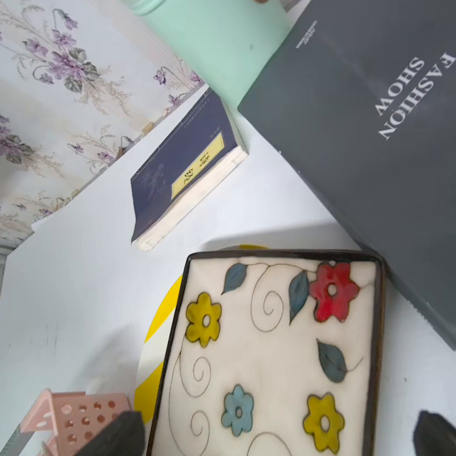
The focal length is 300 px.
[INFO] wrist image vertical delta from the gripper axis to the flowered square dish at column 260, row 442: 13 centimetres down
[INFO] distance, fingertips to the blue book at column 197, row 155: 34 centimetres
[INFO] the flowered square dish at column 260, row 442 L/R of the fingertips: left
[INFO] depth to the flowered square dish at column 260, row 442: 22 centimetres
